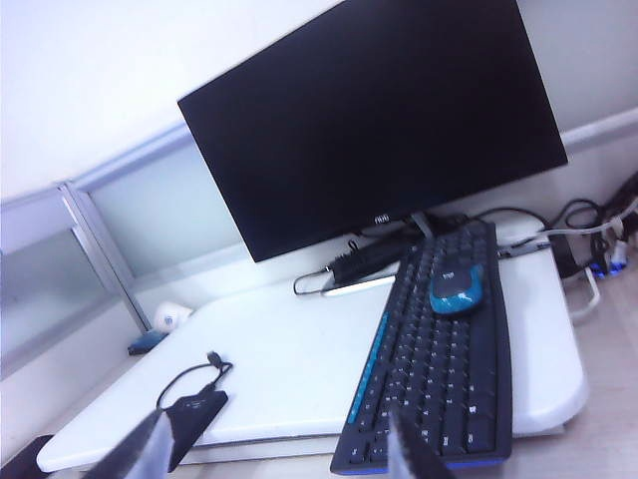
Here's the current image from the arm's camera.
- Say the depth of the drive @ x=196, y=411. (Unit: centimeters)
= 55.1
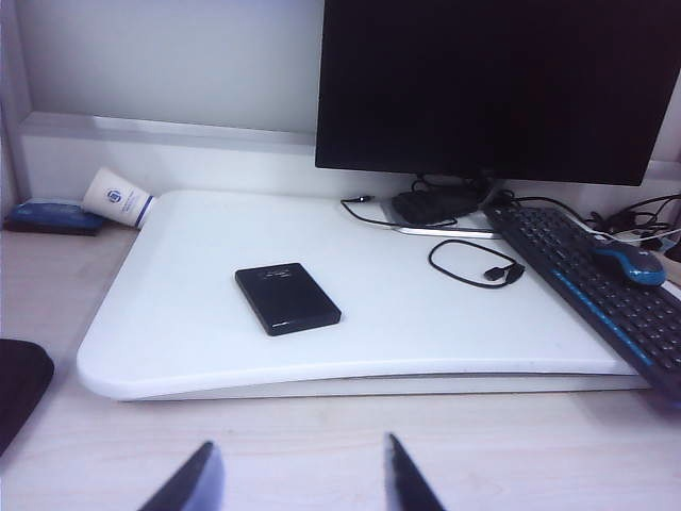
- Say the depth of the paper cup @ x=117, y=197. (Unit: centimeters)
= 73.5
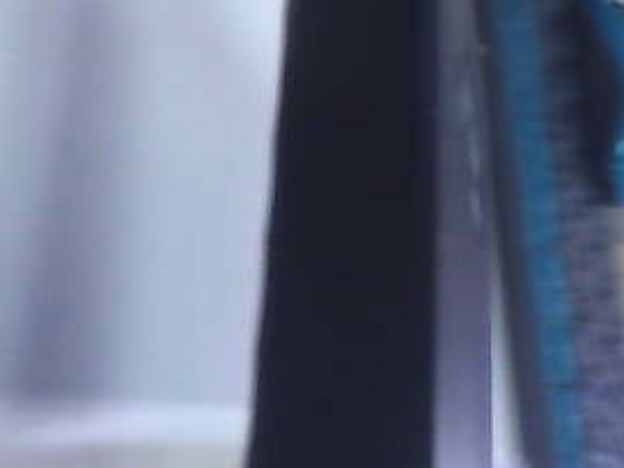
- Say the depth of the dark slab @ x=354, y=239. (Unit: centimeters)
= 8.3
